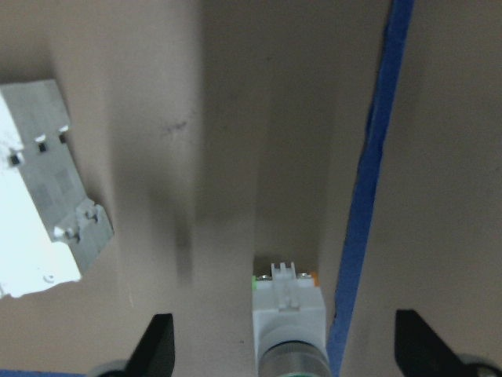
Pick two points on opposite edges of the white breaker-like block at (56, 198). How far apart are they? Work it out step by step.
Real span: about 7.9 cm
Edge pixels: (56, 86), (56, 283)
Span in the image = 283 - 86 = 197 px
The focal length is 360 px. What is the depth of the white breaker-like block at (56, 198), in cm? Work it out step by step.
Depth = focal length * real span / span in the image = 360 * 7.9 / 197 = 14.4 cm
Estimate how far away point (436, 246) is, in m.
0.176
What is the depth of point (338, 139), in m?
0.157
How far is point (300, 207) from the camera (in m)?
0.168
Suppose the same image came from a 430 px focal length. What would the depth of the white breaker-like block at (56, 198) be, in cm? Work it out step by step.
Depth = focal length * real span / span in the image = 430 * 7.9 / 197 = 17.2 cm
